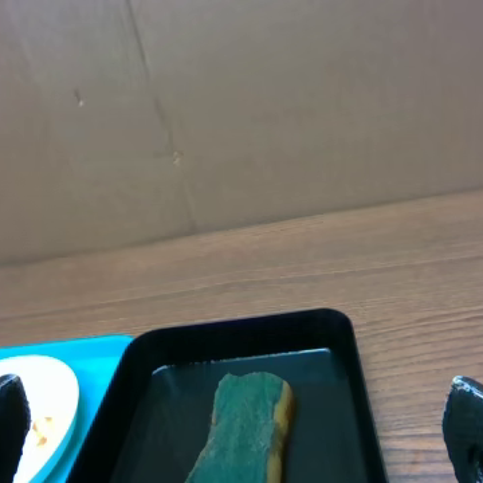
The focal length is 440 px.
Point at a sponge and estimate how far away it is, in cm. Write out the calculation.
Position in the image: (254, 400)
Endpoints: (212, 425), (284, 438)
Apparent size = sqrt((284 - 212)**2 + (438 - 425)**2) = 73 px
Physical size ~ 4.8 cm
Depth = focal length * physical size / apparent size = 440 * 4.8 / 73 = 28.9 cm
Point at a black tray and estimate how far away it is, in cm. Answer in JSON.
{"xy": [144, 444], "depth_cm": 31.6}
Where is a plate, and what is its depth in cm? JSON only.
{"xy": [47, 377], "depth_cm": 38.9}
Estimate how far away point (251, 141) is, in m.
0.582
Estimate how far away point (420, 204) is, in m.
0.584
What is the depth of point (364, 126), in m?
0.559
